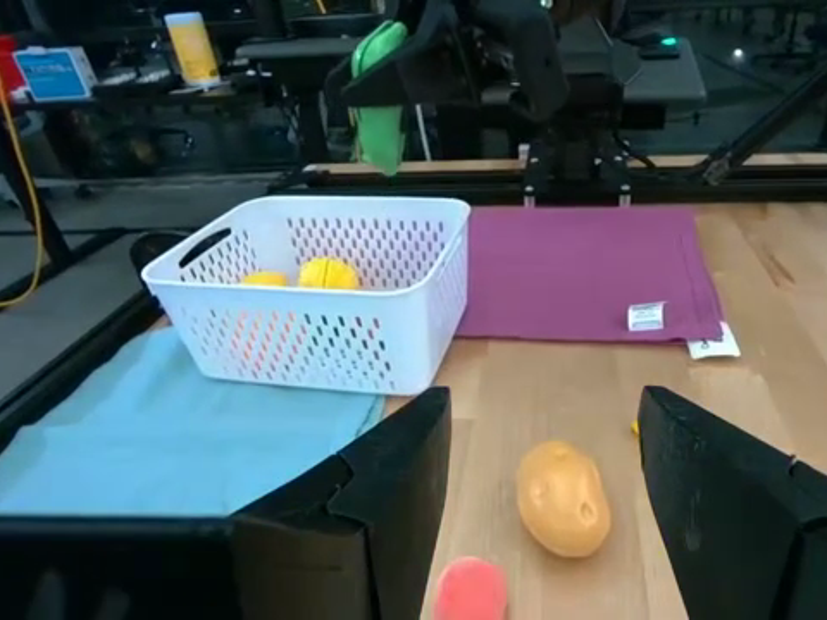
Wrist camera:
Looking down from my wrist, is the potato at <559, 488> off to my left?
No.

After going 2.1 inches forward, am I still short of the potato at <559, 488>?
Yes.

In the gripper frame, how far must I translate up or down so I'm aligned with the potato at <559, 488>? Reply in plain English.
In tool coordinates, the vertical delta from the gripper's pointing axis to the potato at <559, 488> is 4.2 inches down.

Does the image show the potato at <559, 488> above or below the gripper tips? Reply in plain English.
In the image, the potato at <559, 488> is below the gripper tips.

